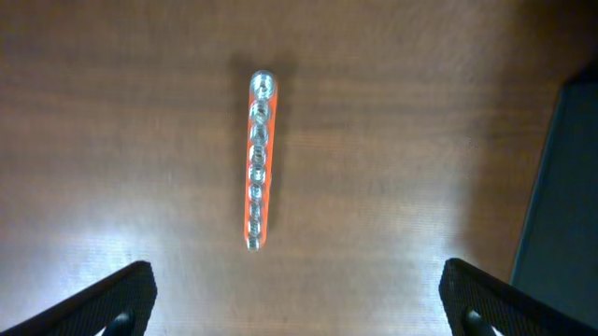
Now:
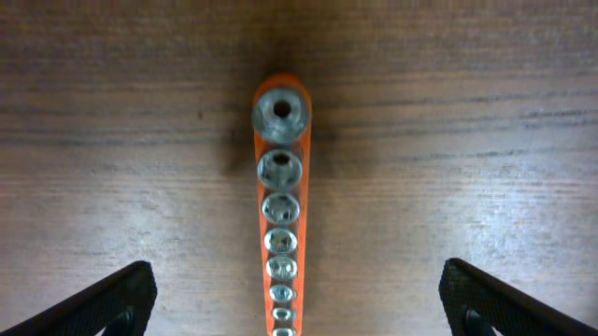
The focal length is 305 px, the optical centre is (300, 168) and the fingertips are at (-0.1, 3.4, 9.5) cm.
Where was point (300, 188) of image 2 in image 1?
[270, 126]
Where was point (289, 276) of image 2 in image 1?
[261, 182]
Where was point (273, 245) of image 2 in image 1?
[254, 157]
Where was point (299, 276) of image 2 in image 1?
[266, 186]
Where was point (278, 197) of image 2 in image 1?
[258, 129]
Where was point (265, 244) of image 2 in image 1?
[249, 157]
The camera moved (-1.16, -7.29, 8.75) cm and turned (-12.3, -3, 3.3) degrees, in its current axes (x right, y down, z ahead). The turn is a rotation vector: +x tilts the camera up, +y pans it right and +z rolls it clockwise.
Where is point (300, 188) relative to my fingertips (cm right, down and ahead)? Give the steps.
Same point in image 1: (270, 126)
Lens distortion: small
With the camera's turn undone = (270, 126) rotated by (12.3, 3, -3.3) degrees = (280, 58)
Parallax in y = 58 - 188 = -130 px
Pixels from centre = 58 - 168 = -110 px
Depth = (focal length * move down - pixels from centre * move ahead) / parallax = (305 * (-7.29) - (-110) * 8.75) / (-130) = (-2223.45 - (-962.5)) / (-130) = -1260.95 / (-130) = 9.7 cm
Right of the camera = (x - centre x) * depth / focal length = (300 - 300) * 9.7 / 305 = 0.0 cm
Down from the camera = (y - centre y) * depth / focal length = (188 - 168) * 9.7 / 305 = 0.6 cm
From the fingertips = (right, down, depth) - fingertips = (0.0, 0.6, 9.7) - (-0.1, 3.4, 9.5) = (0.1, -2.8, 0.2) cm
Is that point where the fingertips would close? no
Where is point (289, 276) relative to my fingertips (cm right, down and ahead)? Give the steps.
Same point in image 1: (261, 182)
Lens distortion: small
With the camera's turn undone = (261, 182) rotated by (12.3, 3, -3.3) degrees = (276, 118)
Parallax in y = 118 - 276 = -158 px
Pixels from centre = 118 - 168 = -50 px
Depth = (focal length * move down - pixels from centre * move ahead) / parallax = (305 * (-7.29) - (-50) * 8.75) / (-158) = (-2223.45 - (-437.5)) / (-158) = -1785.95 / (-158) = 11.3 cm
Right of the camera = (x - centre x) * depth / focal length = (289 - 300) * 11.3 / 305 = -0.4 cm
Down from the camera = (y - centre y) * depth / focal length = (276 - 168) * 11.3 / 305 = 4.0 cm
From the fingertips = (right, down, depth) - fingertips = (-0.4, 4.0, 11.3) - (-0.1, 3.4, 9.5) = (-0.3, 0.6, 1.8) cm
Is that point where the fingertips would close? maybe
